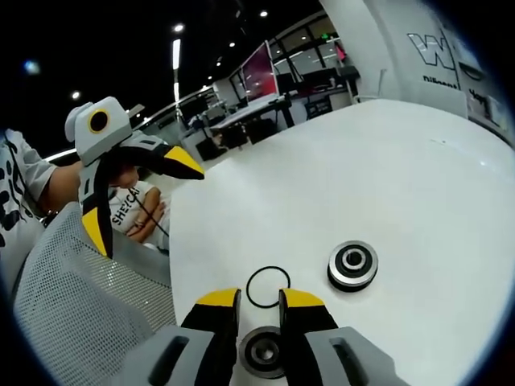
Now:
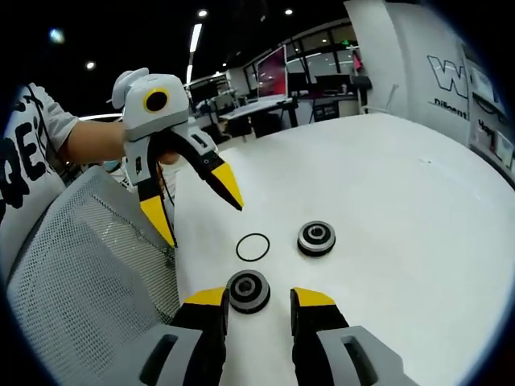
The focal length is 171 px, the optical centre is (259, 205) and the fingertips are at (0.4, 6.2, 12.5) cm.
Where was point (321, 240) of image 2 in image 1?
[361, 272]
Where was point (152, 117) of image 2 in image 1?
[99, 138]
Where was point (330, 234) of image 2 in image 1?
[371, 259]
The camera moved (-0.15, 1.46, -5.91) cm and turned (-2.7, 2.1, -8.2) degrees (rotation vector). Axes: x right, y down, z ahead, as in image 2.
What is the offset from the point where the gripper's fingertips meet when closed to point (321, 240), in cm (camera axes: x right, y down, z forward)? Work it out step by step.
In image 1: (361, 272)
Lens distortion: too large to triangulate
Depth: about 16.8 cm
Right of the camera: about 6.5 cm
Down from the camera: about 3.7 cm
From the fingertips = (right, down, depth) - fingertips = (6.5, 3.7, 16.8) - (0.4, 6.2, 12.5) = (6.1, -2.5, 4.3) cm
Is that point where the fingertips would close? no
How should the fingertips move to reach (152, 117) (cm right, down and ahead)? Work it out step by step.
In image 1: (99, 138)
Lens distortion: too large to triangulate
Depth: about 13.1 cm
Right of the camera: about -10.8 cm
Down from the camera: about -8.9 cm
From the fingertips = (right, down, depth) - fingertips = (-10.8, -8.9, 13.1) - (0.4, 6.2, 12.5) = (-11.2, -15.1, 0.6) cm
Is that point where the fingertips would close? no
